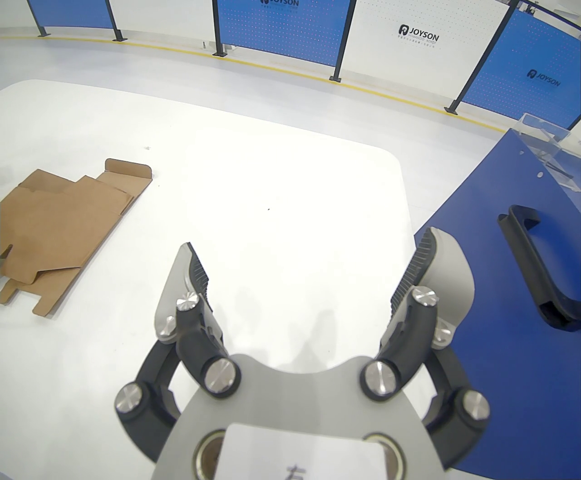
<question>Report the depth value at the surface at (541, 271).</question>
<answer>19.1 centimeters</answer>
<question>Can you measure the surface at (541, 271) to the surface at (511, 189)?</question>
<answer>13.8 centimeters</answer>
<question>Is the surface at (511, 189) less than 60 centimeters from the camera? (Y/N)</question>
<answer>Y</answer>
